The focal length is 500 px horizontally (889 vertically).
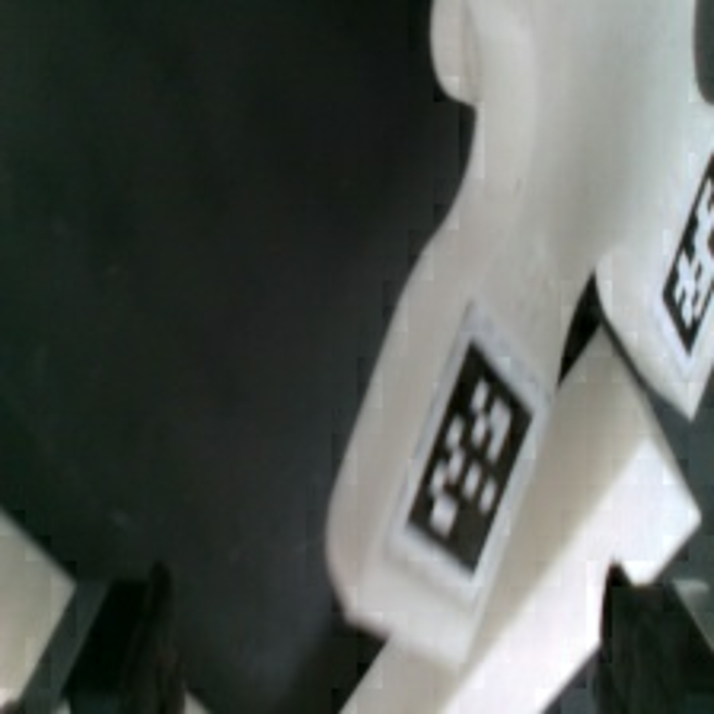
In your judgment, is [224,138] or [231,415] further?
[231,415]

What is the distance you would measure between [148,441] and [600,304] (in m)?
0.14

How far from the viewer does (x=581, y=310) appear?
0.14 m

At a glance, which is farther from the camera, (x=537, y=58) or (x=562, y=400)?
(x=562, y=400)

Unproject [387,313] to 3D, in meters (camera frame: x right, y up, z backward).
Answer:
(0.007, 0.006, -0.143)

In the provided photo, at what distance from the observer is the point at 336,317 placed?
0.471 feet

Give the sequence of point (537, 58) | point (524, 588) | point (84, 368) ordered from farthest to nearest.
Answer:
point (84, 368) > point (524, 588) > point (537, 58)

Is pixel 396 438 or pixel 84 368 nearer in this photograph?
pixel 396 438

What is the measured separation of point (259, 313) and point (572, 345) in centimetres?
8.9

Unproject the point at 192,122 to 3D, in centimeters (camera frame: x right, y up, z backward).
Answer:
(-4.4, 3.3, -13.1)

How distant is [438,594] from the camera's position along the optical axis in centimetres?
8.9

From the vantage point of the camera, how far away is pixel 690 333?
4.52 inches

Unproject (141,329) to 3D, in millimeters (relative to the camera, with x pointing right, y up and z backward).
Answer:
(-64, 4, -148)

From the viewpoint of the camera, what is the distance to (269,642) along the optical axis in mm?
179

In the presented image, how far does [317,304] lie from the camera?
14.3cm

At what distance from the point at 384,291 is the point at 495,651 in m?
0.06

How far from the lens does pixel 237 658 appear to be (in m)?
0.18

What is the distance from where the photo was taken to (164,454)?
6.27 inches

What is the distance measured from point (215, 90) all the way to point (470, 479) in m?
0.09

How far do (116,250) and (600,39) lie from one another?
0.404 ft

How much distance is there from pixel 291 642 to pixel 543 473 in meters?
0.09

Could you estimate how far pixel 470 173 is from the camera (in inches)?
3.40

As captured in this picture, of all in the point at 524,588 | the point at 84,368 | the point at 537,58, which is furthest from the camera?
the point at 84,368
